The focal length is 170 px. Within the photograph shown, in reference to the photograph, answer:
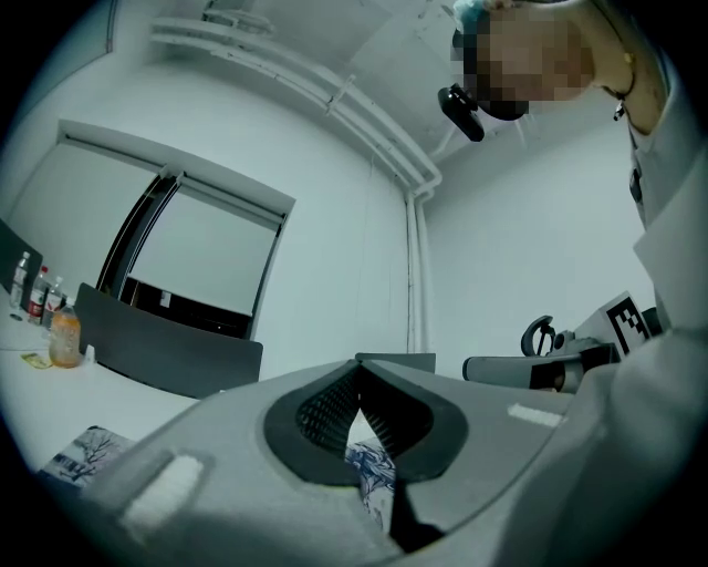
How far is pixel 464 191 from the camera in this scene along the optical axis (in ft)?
5.067

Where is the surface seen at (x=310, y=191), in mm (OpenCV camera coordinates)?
(-285, -562, 963)

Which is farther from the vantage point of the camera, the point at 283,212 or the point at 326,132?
the point at 326,132

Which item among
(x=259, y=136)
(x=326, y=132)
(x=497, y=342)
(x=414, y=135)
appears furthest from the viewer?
(x=414, y=135)

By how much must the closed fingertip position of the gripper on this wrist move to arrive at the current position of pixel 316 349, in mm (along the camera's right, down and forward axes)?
(-199, 289, 669)

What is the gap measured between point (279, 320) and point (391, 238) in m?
1.096

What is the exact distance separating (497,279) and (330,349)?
1325mm

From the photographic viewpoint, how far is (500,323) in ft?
3.179

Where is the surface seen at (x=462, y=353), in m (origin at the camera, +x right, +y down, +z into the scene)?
(0.829, 0.571, 1.101)

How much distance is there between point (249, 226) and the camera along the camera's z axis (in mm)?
856

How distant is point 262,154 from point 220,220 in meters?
0.470

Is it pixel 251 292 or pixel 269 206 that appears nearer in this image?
pixel 251 292

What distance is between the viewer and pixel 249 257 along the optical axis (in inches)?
32.65

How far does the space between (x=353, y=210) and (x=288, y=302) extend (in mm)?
806

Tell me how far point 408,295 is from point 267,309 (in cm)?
109.2

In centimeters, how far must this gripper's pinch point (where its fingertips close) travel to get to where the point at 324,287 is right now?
79.8

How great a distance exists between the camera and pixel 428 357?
113.1cm

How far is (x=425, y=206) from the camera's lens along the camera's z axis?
74.74 inches

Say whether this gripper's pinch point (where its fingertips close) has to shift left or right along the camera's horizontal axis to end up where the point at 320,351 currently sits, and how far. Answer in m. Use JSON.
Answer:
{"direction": "left", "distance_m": 0.184}

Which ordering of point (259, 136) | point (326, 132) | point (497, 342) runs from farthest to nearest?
point (326, 132), point (497, 342), point (259, 136)

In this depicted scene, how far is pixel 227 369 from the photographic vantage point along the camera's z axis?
457 mm

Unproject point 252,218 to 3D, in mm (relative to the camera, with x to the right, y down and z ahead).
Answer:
(-614, -367, 876)

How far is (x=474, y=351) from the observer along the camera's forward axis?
1048 mm

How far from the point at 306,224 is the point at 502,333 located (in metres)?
1.501

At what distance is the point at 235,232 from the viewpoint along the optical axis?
2.616ft

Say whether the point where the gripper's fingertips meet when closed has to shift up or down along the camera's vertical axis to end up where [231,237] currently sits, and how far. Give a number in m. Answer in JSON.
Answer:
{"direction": "up", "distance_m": 0.287}

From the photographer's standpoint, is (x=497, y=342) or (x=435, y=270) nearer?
(x=497, y=342)
